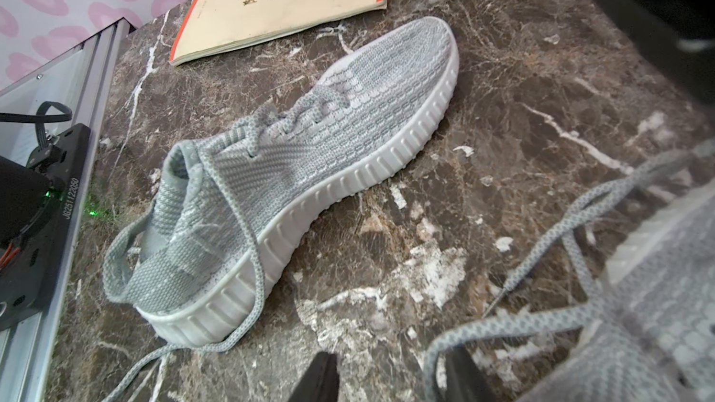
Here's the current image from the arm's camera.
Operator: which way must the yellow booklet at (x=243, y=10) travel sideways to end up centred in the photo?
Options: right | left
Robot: right
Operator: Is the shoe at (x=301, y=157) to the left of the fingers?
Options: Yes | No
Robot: Yes
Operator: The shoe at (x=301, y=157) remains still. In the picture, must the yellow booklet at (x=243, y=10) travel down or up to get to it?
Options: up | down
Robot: down
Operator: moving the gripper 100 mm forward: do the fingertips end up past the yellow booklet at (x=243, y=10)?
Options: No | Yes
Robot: No
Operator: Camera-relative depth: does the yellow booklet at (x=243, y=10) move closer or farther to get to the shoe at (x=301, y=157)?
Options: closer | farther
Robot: closer
